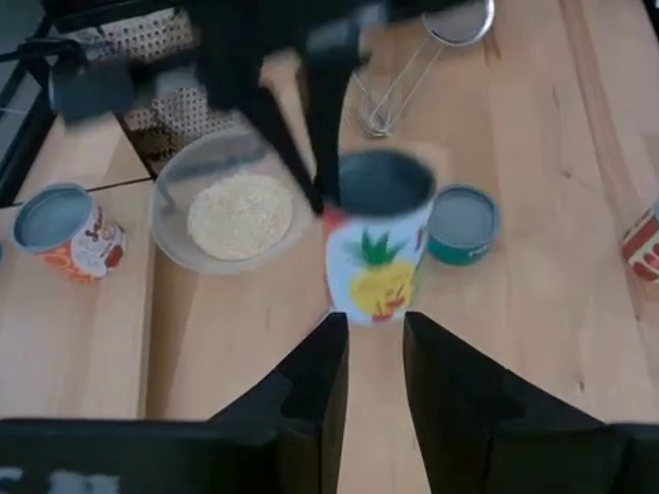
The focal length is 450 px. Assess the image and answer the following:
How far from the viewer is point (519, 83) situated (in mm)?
493

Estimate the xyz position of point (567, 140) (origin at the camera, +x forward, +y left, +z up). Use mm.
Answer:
(445, -240, 107)

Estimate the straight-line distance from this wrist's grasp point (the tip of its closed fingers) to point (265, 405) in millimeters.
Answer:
51

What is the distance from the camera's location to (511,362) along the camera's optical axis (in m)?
0.346

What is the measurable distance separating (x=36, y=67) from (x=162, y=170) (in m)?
0.349

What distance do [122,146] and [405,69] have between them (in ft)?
1.133

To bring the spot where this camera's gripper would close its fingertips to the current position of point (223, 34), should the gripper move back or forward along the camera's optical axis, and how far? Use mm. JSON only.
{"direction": "forward", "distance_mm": 68}

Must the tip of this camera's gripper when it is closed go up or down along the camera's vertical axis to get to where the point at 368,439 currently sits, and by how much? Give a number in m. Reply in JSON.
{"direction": "down", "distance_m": 0.125}

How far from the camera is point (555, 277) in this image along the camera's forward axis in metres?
0.376

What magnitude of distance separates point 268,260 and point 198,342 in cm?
9.6

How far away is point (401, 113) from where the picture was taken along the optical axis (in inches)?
19.35

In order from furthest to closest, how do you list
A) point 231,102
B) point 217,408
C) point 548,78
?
point 548,78 > point 217,408 > point 231,102

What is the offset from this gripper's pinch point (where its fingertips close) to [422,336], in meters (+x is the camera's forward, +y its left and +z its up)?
(-0.019, -0.008, 0.002)

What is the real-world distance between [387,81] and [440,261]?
240 millimetres

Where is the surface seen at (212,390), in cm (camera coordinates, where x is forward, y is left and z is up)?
(36.6, 9.7, -11.9)

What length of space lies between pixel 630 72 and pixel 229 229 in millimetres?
463

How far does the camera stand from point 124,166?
19.91 inches

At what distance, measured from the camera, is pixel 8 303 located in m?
0.380

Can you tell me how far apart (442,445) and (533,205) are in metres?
0.385

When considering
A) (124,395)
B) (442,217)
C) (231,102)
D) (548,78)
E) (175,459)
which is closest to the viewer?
(175,459)

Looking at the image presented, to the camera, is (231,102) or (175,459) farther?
(231,102)

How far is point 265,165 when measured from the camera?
0.460 metres

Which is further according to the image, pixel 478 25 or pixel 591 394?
pixel 478 25

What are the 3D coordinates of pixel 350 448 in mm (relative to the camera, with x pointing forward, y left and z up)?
(331, -16, -151)

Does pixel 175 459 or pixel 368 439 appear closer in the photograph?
pixel 175 459

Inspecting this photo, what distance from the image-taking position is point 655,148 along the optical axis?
0.427m

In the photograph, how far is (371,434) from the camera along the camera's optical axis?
33.4cm
